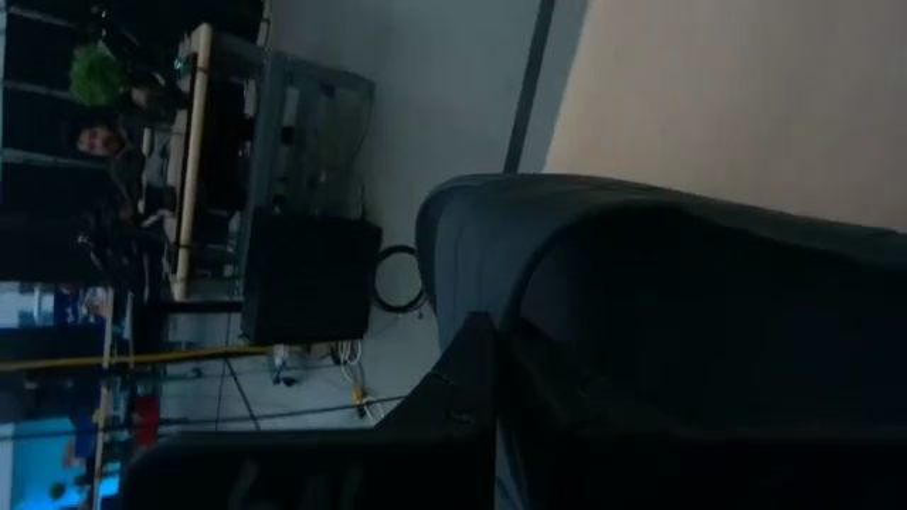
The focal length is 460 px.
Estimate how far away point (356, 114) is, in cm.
243.6
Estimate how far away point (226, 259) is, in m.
2.370
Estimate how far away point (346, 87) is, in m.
2.380
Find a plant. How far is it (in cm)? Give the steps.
Position in the image: (95, 71)
Edge pixels: (98, 44), (98, 105)
Apparent size = 105 - 44 = 61 px
Real size ~ 25.8 cm
Depth = focal length * real size / apparent size = 460 * 25.8 / 61 = 194.6 cm
